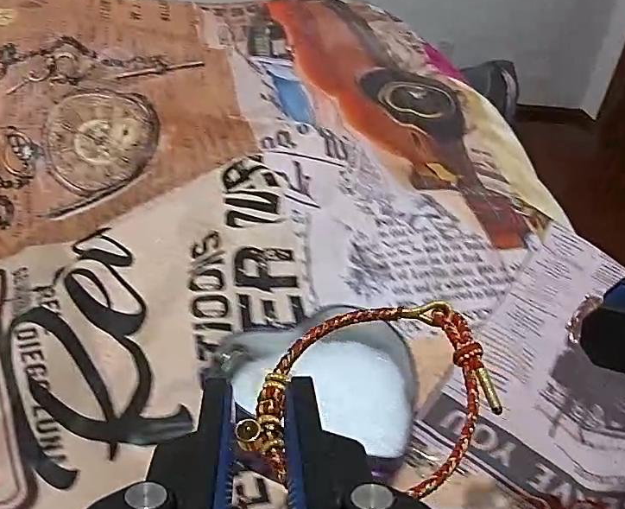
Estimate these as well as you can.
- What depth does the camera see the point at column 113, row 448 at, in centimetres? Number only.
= 23.8
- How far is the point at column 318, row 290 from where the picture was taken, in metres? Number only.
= 0.336
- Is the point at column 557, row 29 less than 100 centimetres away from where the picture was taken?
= no
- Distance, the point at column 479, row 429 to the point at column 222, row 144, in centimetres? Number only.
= 35.7
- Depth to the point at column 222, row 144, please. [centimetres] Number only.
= 50.0
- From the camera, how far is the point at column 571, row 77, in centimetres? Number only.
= 199.3
